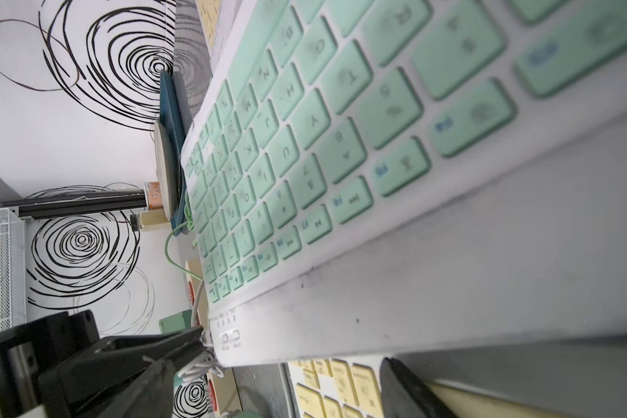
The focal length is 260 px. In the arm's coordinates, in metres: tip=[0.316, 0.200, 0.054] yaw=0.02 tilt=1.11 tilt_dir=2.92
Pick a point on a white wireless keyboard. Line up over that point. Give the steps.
White wireless keyboard: at (379, 100)
Going straight down, the gripper lands at: (304, 363)
Offset right in the image ~ 0.017 m
Offset up in the image ~ 0.086 m
Image right, in the arm's axes = (cos(yaw), sin(yaw)) = (cos(0.02), sin(0.02)) = (1.000, 0.020)
Image up, in the arm's axes = (-sin(yaw), cos(yaw)) = (-0.020, 1.000)
Move = offset right * image right + offset up * image up = 0.017 * (1.000, 0.020) + 0.086 * (-0.020, 1.000) = (0.015, 0.086) m
New position = tip + move = (0.316, 0.200) + (0.015, 0.086) = (0.331, 0.286) m
Distance to move = sqrt(0.015**2 + 0.086**2) = 0.087 m
Lined up to begin with (within 0.02 m)? 0.087 >= 0.02, so no
